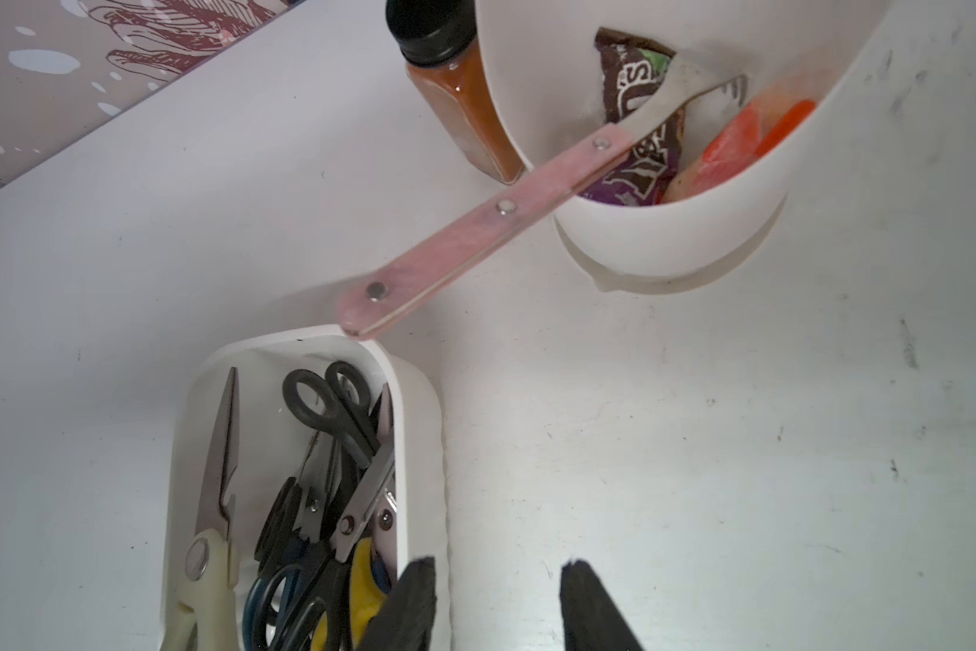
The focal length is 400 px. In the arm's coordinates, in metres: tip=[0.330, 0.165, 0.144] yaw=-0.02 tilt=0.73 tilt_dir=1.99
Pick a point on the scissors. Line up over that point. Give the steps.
Scissors: at (200, 639)
Going straight down, the gripper lands at: (577, 501)
Gap right in the image ≈ -0.142 m
Gap up in the image ≈ -0.047 m
Image right, in the arm's axes = (cos(yaw), sin(yaw)) = (cos(-0.02), sin(-0.02)) = (1.000, -0.020)
Image up, in the arm's axes = (-sin(yaw), cos(yaw)) = (0.020, 1.000)
Move = gap right * image right + gap up * image up = -0.142 * (1.000, -0.020) + (-0.047) * (0.020, 1.000) = (-0.143, -0.044) m
Goal = tip + move = (0.330, 0.165) + (-0.143, -0.044) = (0.187, 0.121) m
Length of the move = sqrt((-0.143)^2 + (-0.044)^2) = 0.150 m
Lined up to begin with (within 0.02 m)? 0.150 >= 0.02, so no
